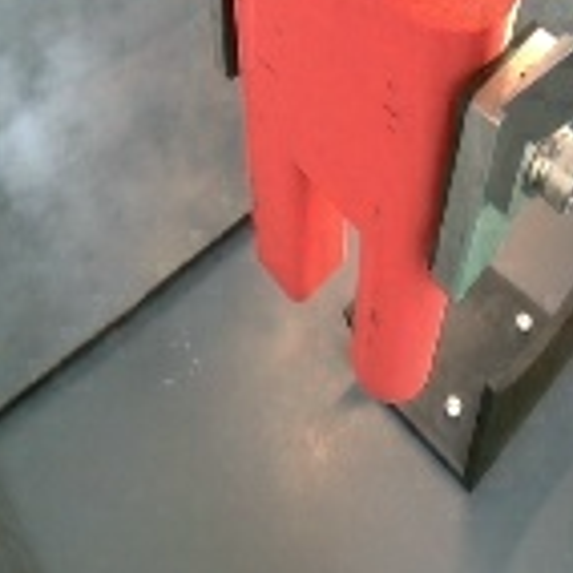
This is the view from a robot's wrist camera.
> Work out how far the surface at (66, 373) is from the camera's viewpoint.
42.6 cm
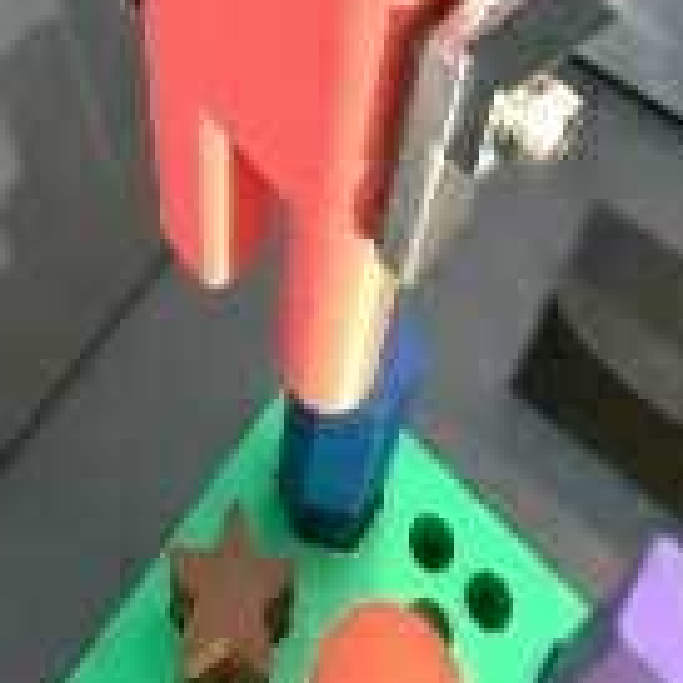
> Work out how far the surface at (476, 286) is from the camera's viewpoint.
51.9 cm
